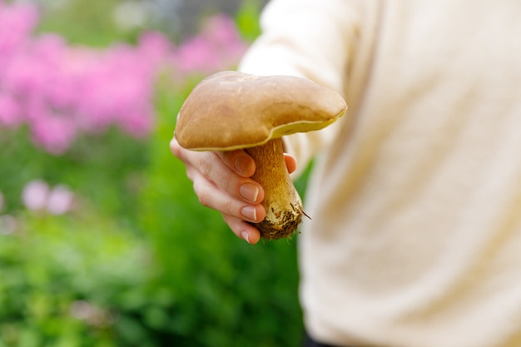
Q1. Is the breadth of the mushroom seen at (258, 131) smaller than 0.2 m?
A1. Yes.

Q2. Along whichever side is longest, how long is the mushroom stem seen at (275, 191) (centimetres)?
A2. 7.5 cm.

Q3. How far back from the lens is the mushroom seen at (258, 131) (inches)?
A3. 30.5 in.

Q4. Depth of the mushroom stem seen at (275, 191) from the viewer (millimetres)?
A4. 843 mm.

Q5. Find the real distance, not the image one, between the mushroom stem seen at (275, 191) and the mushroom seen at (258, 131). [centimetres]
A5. 8.4 cm.

